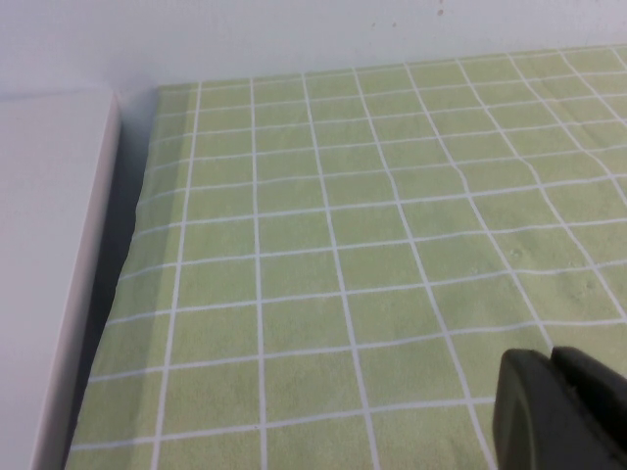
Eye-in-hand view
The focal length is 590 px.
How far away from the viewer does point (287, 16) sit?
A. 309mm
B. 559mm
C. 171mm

B.

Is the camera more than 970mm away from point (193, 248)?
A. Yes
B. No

B.

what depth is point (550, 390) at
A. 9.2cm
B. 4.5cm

A.

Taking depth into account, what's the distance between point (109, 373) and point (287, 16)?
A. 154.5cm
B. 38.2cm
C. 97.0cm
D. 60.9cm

B.

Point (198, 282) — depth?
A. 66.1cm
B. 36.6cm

B.

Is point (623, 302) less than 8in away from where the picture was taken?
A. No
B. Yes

A.

